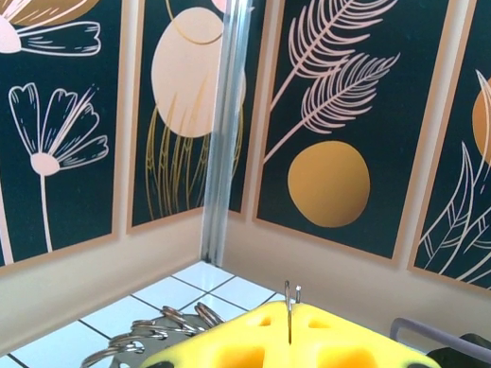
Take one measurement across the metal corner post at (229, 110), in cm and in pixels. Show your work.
Actual span ≈ 5.2 cm
Endpoints: (215, 109), (239, 112)
Apparent span = √((239 − 215)² + (112 − 109)²) = 24 px
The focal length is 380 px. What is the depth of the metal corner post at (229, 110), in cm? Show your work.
Depth = focal length × actual span / apparent span = 380 × 5.2 / 24 = 82.3 cm
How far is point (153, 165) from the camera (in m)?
0.70
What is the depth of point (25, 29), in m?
0.46
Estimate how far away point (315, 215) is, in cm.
79.3
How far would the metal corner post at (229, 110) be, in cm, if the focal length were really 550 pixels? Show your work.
Depth = focal length × actual span / apparent span = 550 × 5.2 / 24 = 119.2 cm
